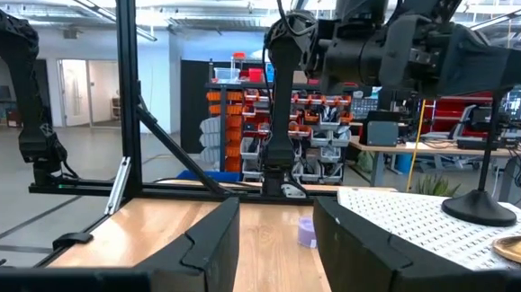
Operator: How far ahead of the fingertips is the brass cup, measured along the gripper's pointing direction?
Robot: 10.3 cm
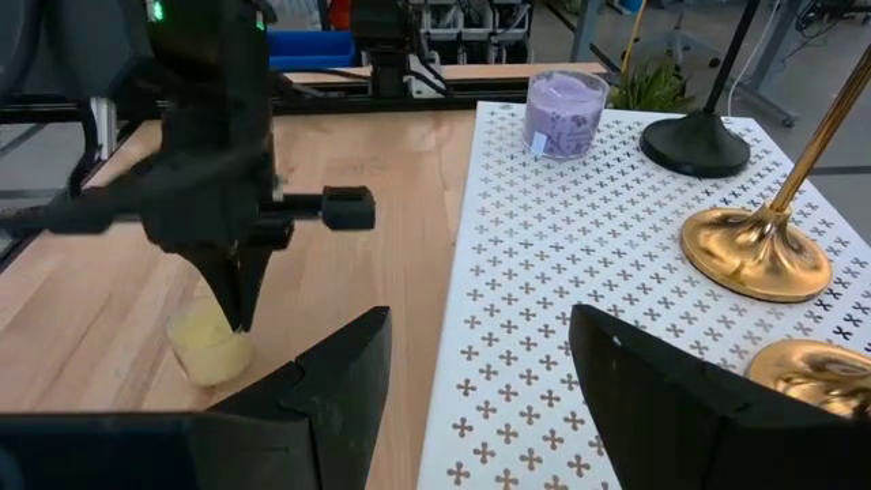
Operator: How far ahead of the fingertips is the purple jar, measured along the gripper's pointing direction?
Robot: 20.3 cm
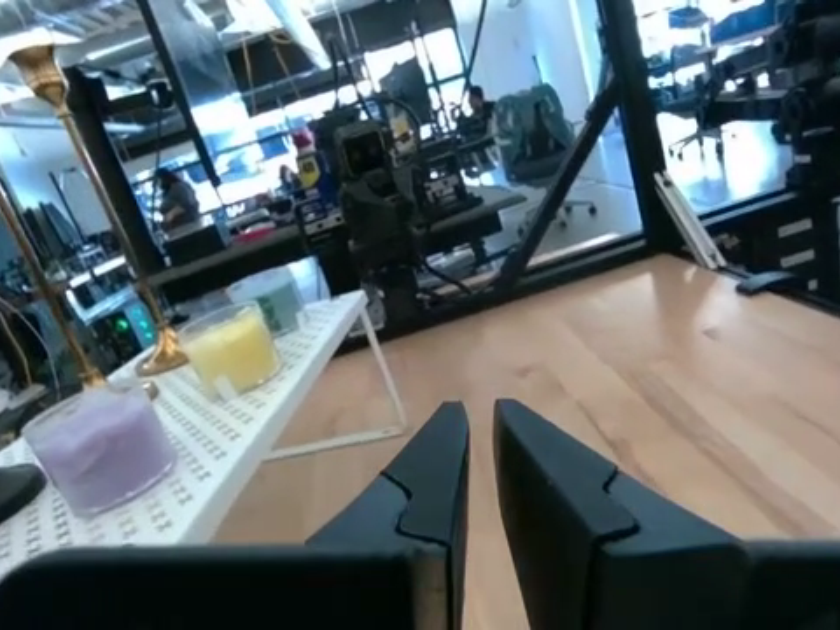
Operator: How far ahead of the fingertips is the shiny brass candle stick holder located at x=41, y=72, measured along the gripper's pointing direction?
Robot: 32.9 cm
